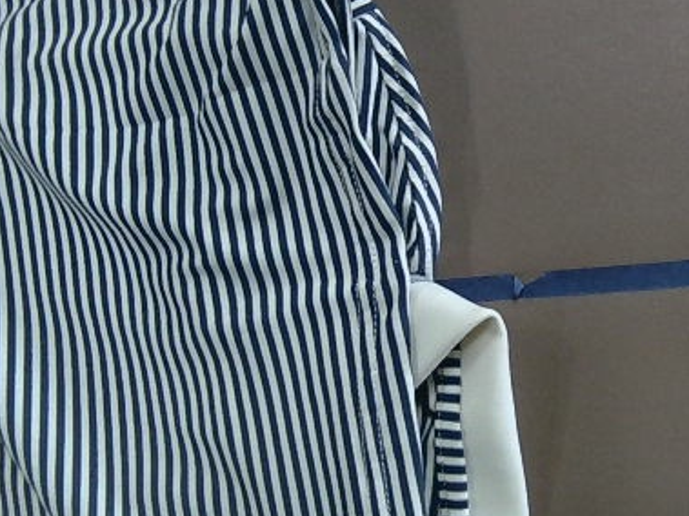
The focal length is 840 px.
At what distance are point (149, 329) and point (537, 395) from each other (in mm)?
151

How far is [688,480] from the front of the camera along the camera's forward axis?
0.28 metres

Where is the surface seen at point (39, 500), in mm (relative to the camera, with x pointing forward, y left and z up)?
(336, 118, -95)

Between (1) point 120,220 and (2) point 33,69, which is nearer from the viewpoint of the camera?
(1) point 120,220

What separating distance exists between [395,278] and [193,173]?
0.300 feet

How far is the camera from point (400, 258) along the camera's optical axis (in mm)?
303

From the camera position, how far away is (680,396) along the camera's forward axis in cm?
28.7

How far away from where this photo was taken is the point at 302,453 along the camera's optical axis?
1.011 feet

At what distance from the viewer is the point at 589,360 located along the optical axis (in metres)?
0.30

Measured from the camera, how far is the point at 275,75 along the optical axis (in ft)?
1.08

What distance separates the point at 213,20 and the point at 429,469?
0.627 ft

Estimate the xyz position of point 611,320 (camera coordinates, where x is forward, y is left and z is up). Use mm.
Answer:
(298, -97, -23)

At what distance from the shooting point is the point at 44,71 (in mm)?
363

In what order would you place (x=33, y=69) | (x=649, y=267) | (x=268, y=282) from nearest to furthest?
(x=649, y=267) < (x=268, y=282) < (x=33, y=69)

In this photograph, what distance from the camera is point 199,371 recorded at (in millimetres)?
326

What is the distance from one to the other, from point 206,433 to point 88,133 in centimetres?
13.0

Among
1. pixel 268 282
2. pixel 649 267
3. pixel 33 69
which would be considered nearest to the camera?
pixel 649 267

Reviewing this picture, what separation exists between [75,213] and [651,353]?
0.762 feet

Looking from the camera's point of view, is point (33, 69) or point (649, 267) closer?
point (649, 267)

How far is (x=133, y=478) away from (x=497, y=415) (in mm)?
142

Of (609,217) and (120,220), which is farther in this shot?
(120,220)

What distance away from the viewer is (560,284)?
0.30 m

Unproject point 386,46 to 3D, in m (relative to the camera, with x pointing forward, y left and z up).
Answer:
(0.329, -0.016, 0.081)
